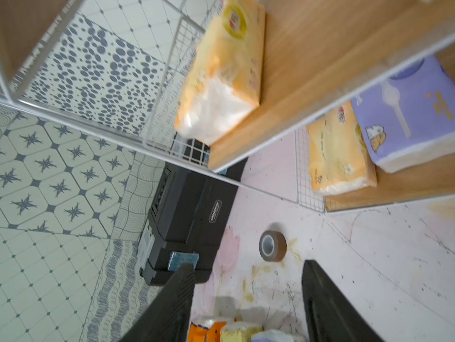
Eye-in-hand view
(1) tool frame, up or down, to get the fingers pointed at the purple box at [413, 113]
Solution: The gripper should go up.
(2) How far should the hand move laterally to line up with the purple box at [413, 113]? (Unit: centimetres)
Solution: Approximately 19.5cm right.
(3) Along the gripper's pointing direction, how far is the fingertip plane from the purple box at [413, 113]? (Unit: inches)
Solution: 6.8in from the fingertips.
